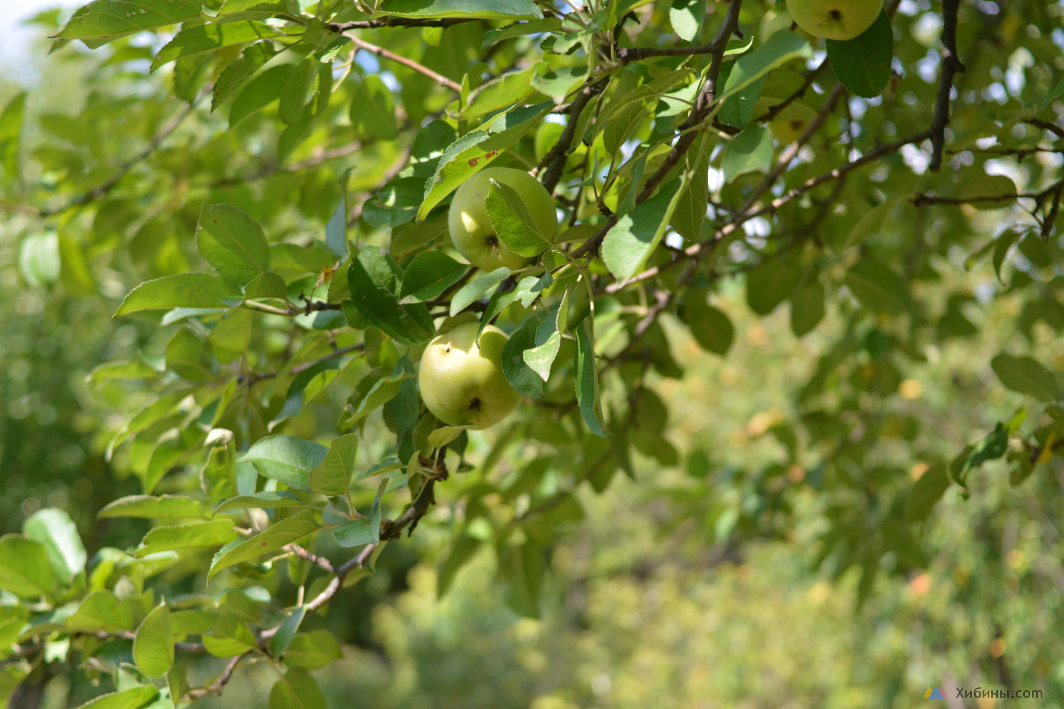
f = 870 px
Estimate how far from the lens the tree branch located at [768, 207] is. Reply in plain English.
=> The tree branch located at [768, 207] sits 0.635 metres from the camera.
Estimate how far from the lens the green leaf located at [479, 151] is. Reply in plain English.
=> The green leaf located at [479, 151] sits 0.441 metres from the camera.
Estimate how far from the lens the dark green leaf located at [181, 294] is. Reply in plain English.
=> The dark green leaf located at [181, 294] sits 0.544 metres from the camera.
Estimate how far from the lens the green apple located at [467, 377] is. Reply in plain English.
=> The green apple located at [467, 377] sits 0.471 metres from the camera.
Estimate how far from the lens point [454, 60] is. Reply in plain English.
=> Point [454, 60] sits 0.711 metres from the camera.
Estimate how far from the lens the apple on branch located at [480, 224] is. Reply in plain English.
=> The apple on branch located at [480, 224] sits 0.481 metres from the camera.
